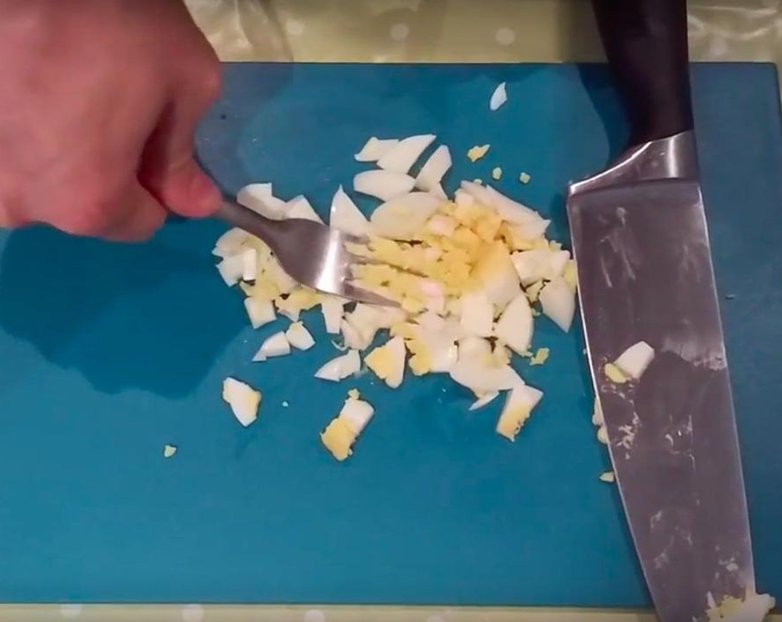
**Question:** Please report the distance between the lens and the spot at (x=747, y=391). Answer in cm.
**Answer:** I'd estimate 53.9 cm.

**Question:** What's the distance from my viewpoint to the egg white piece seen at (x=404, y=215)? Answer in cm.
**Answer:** About 55.3 cm from the camera.

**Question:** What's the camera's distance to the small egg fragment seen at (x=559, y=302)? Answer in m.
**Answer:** The depth is 0.542 m.

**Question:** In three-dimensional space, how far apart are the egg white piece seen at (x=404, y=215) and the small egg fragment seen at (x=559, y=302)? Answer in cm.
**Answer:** Roughly 6.2 cm.

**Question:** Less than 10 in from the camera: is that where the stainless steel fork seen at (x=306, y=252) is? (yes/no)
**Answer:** No

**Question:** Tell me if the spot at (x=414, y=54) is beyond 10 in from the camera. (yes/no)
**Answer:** Yes

